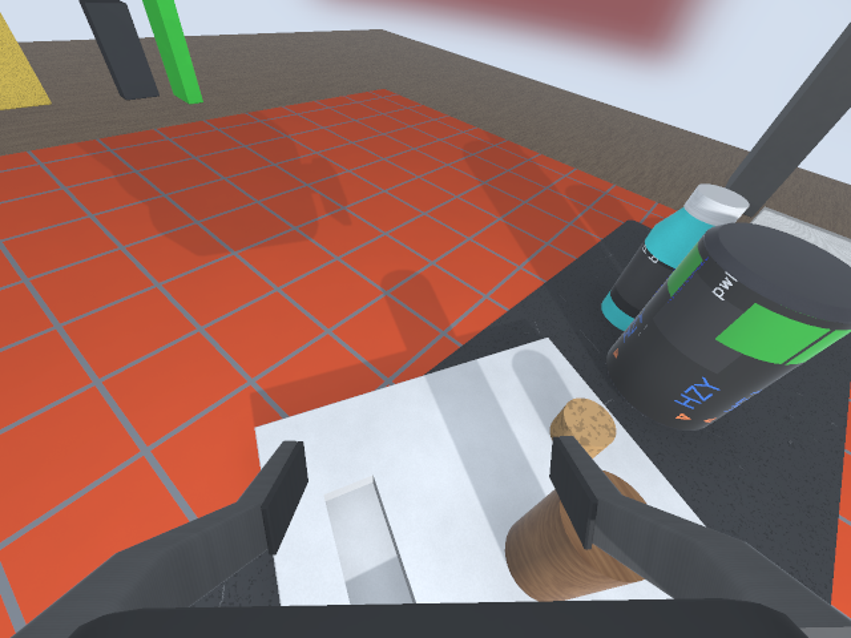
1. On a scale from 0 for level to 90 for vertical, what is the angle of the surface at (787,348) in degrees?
90
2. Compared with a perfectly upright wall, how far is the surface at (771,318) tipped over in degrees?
0
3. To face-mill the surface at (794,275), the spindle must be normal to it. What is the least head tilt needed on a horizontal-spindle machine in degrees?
90
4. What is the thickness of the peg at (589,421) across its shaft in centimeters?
2.8
